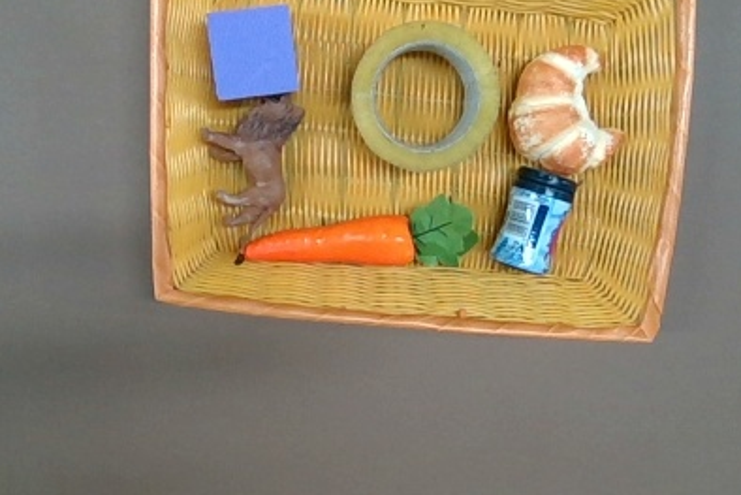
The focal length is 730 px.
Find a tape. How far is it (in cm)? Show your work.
Location: (441, 38)
Edges: (425, 21), (425, 170)
Size in the image = 170 - 21 = 149 px
Actual size ~ 10.9 cm
Depth = focal length * actual size / size in the image = 730 * 10.9 / 149 = 53.4 cm
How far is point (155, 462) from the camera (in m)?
0.627
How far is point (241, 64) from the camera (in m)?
0.516
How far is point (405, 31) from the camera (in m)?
0.533
